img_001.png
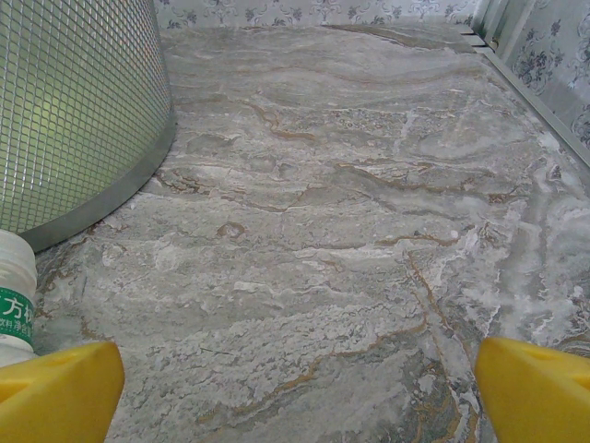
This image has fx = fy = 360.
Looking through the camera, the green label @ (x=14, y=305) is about 0.134 m away.
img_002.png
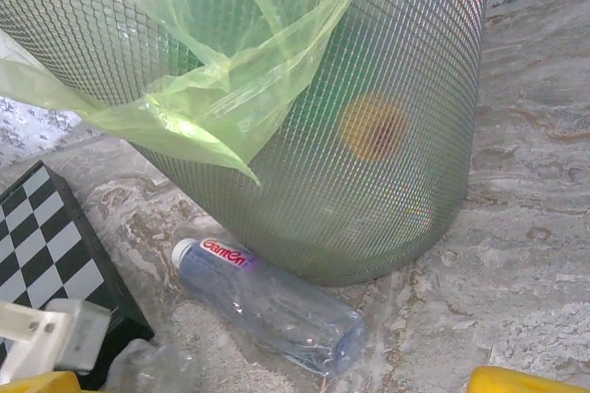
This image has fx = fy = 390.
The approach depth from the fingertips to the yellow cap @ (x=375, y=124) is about 0.114 m.
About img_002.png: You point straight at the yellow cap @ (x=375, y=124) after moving 0.047 m right and 0.044 m up.
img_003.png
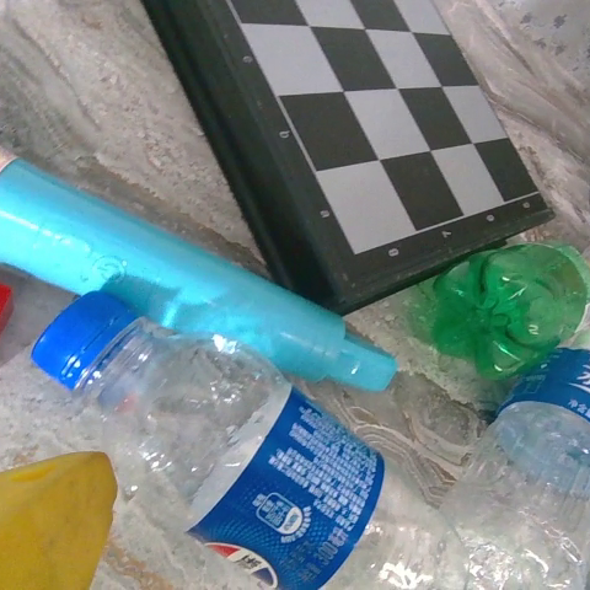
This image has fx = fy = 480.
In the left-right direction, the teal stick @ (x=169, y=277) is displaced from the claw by 0.064 m left.
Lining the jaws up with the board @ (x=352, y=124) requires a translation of 0.001 m left and 0.046 m up.
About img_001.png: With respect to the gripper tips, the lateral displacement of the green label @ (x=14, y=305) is 0.107 m left.
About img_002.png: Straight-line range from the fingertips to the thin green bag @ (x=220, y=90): 0.097 m.
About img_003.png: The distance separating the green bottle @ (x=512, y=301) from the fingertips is 0.144 m.
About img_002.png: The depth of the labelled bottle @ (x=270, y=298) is 0.279 m.
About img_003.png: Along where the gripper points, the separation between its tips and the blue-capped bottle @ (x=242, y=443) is 0.039 m.
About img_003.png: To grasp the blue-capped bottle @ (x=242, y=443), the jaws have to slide left.
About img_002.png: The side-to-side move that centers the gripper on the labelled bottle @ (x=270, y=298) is 0.001 m left.
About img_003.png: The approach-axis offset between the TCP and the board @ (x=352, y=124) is 0.177 m.
